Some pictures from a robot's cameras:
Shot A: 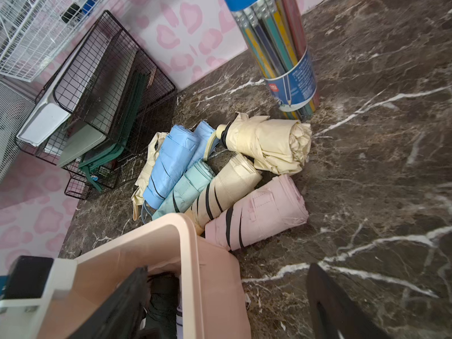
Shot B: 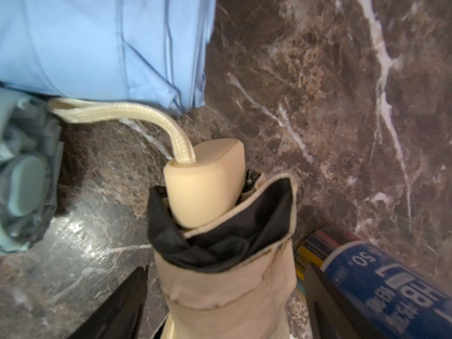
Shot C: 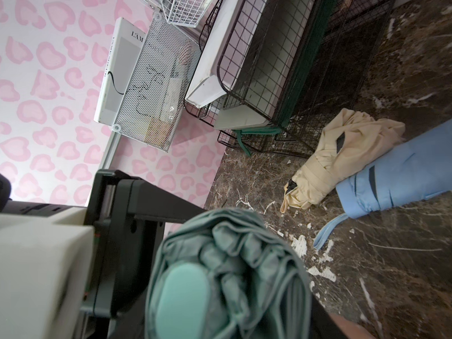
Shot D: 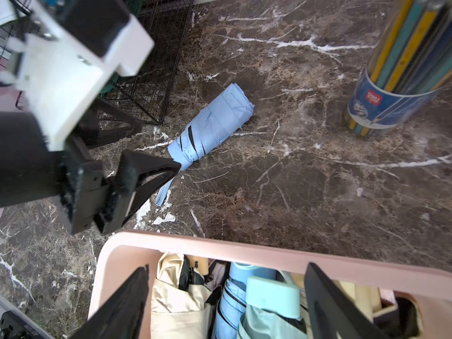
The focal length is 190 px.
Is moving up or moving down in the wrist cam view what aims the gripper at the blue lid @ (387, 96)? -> The gripper should go up.
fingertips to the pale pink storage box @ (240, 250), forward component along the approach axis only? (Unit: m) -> Around 0.043 m forward.
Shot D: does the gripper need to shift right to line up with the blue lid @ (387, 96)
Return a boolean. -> true
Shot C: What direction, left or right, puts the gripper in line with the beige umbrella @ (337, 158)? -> That's right.
